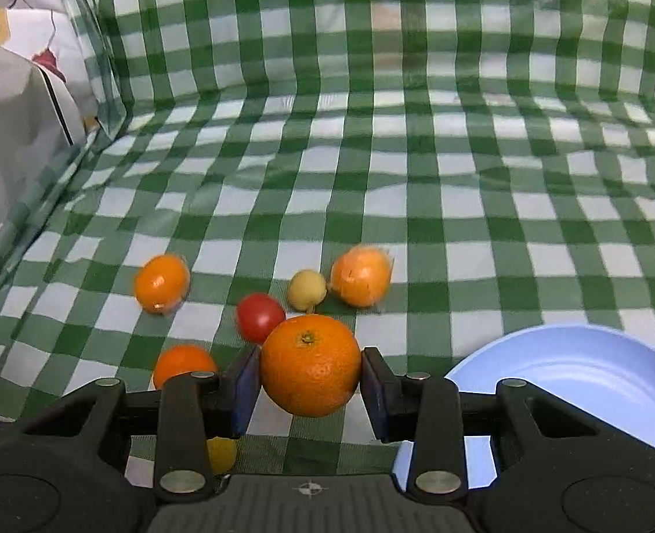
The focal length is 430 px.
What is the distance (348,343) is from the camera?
0.135 metres

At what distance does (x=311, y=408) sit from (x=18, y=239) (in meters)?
0.369

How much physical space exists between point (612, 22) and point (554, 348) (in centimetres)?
41.3

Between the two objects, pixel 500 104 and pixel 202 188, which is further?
pixel 500 104

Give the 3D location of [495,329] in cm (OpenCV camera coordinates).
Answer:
(10.6, 4.0, 25.8)

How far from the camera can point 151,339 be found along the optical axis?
27.6cm

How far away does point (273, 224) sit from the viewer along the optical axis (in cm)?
33.6

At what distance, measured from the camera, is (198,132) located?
44.8 centimetres

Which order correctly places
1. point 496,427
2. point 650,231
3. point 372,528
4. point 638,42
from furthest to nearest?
point 638,42 > point 650,231 > point 496,427 > point 372,528

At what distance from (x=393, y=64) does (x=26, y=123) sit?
16.20 inches

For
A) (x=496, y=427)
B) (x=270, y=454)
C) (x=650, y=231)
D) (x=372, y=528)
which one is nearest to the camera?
(x=372, y=528)

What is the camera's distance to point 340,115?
438 millimetres

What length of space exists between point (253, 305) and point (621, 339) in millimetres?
228

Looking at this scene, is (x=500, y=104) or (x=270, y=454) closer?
(x=270, y=454)

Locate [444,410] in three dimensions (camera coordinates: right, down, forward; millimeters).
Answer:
(24, 29, 83)

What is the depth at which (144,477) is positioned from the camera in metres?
0.201

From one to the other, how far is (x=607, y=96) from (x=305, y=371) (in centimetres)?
52.1

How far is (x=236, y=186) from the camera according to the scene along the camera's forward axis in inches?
14.57

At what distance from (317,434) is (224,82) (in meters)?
0.418

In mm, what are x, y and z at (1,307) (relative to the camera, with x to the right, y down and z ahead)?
(-277, 37, 293)

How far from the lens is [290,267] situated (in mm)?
311

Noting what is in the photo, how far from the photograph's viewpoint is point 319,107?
45.6 cm
